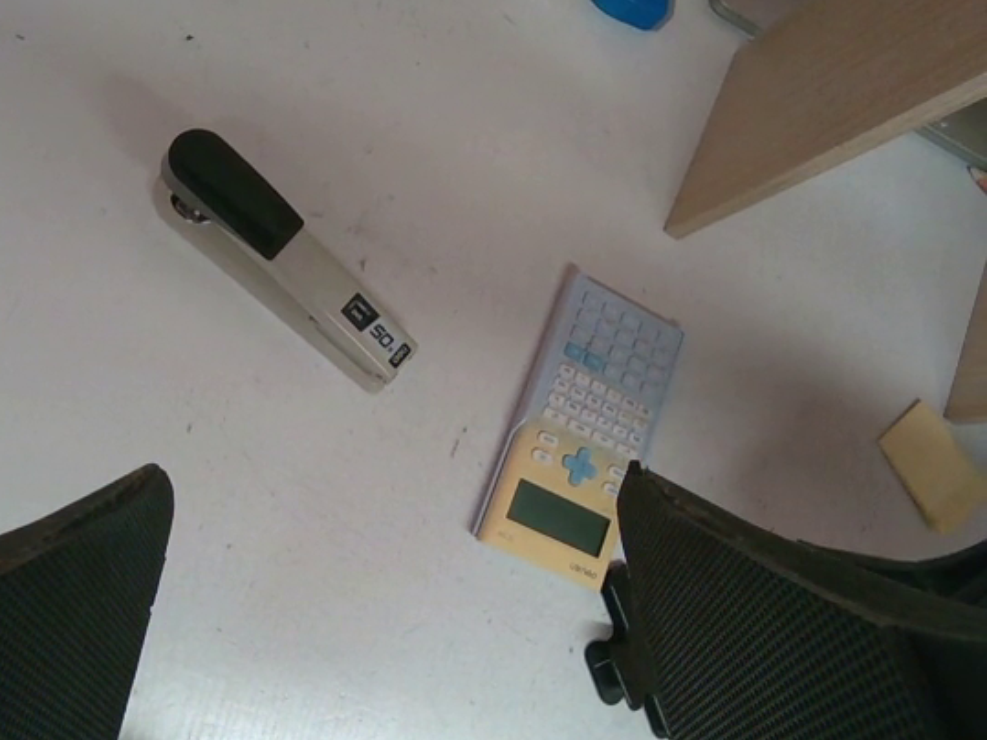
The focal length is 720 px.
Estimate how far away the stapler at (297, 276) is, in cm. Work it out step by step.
Physical span ≈ 14.1 cm
Edges: (166, 153), (398, 370)
Span in the image = √((398 - 166)² + (370 - 153)²) = 318 px
Distance from the camera = focal length · physical span / span in the image = 720 · 14.1 / 318 = 31.9 cm
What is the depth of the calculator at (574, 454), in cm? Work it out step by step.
Physical span ≈ 15.7 cm
Edges: (536, 562), (630, 301)
Span in the image = √((630 - 536)² + (562 - 301)²) = 277 px
Distance from the camera = focal length · physical span / span in the image = 720 · 15.7 / 277 = 40.8 cm
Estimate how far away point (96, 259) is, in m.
0.345
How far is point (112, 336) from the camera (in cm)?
34.3
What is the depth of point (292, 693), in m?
0.350
